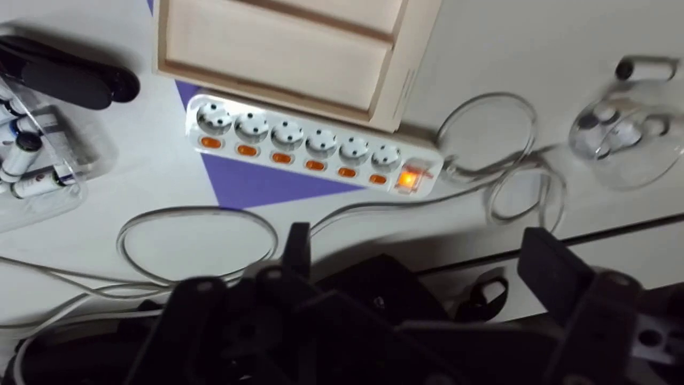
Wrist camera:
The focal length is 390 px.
the depth at the spot at column 257, row 31? Answer in a sentence.
From the lens, the spot at column 257, row 31 is about 43.2 cm away.
Calculate the distance from the spot at column 234, row 198 to the spot at column 608, row 106. Answer in a sentence.
The vector from the spot at column 234, row 198 to the spot at column 608, row 106 has a length of 50.8 cm.
How far away does the spot at column 234, row 198 sit from the point where this was shot? Answer in a sentence.
Seen from the camera, the spot at column 234, row 198 lies at a depth of 54.5 cm.
Next, the distance between the spot at column 619, row 307 and the spot at column 77, row 108. Answer in a sentence.
Measured in 3D, the distance from the spot at column 619, row 307 to the spot at column 77, row 108 is 54.5 cm.
distance camera the spot at column 309, row 159
Answer in a sentence.
Seen from the camera, the spot at column 309, row 159 lies at a depth of 48.3 cm.
Where along the depth axis is the spot at column 619, row 307, counting from the camera? Answer in a sentence.
From the viewpoint of this photo, the spot at column 619, row 307 is 9.5 cm away.
depth check: the spot at column 77, row 108 vs the spot at column 572, row 361, which is farther
Answer in a sentence.
When the spot at column 77, row 108 and the spot at column 572, row 361 are compared by camera distance, the farther is the spot at column 77, row 108.
Tell me the distance from the camera to the spot at column 608, row 106. Answer in a sentence.
Along the camera's viewing axis, the spot at column 608, row 106 is 50.6 cm out.
